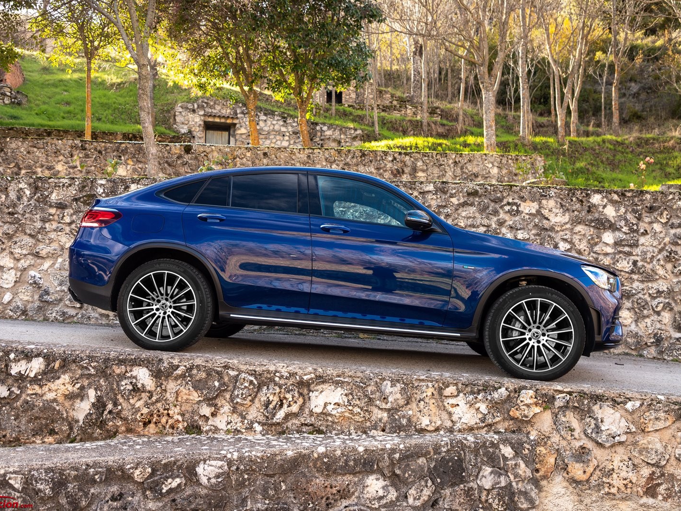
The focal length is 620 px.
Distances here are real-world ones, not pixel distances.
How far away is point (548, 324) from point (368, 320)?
147 centimetres

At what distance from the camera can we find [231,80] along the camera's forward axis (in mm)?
20207

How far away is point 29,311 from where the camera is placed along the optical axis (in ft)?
24.6

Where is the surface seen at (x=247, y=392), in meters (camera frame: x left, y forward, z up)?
(0.69, 4.60, -1.03)

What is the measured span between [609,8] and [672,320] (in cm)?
2744

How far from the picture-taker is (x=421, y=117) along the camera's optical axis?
117 feet

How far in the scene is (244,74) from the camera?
18.5 meters

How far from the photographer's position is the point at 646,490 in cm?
449

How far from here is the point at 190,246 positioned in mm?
5295

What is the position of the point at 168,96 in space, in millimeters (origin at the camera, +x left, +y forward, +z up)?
(8846, 31713, 8158)

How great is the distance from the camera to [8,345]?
4714mm

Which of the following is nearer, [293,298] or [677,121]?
[293,298]

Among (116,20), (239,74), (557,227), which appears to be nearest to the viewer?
(557,227)

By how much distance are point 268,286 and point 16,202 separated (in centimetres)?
429

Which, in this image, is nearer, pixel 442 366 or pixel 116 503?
pixel 116 503

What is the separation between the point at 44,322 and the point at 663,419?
6.55 metres

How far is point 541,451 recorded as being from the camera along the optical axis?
14.9 ft

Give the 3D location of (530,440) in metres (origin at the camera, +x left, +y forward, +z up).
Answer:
(-1.39, 4.53, -1.36)

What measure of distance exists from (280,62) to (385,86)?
32153mm

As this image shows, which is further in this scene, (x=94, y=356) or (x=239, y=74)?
(x=239, y=74)

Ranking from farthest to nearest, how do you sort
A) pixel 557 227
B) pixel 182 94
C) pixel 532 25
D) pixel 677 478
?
1. pixel 182 94
2. pixel 532 25
3. pixel 557 227
4. pixel 677 478

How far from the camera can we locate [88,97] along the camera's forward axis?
23.0 m

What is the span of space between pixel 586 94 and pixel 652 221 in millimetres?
38833
